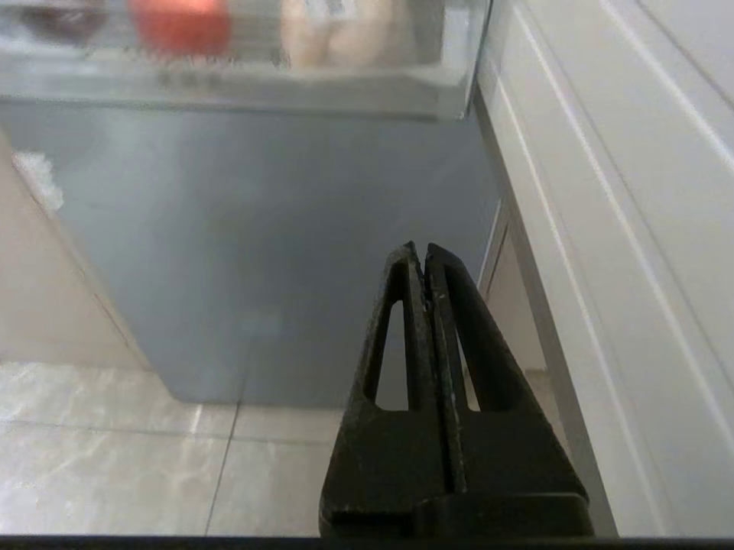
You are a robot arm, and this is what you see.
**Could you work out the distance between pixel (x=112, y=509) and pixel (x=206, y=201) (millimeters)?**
Looks like 710 mm.

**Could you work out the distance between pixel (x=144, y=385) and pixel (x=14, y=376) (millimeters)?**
Looks like 309 mm.

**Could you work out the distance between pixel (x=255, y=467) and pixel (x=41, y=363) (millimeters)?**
Looks like 601 mm.

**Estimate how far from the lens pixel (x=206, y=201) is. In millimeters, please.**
The camera is 678 mm from pixel (x=206, y=201).

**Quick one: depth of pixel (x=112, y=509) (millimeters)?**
The depth is 990 mm.

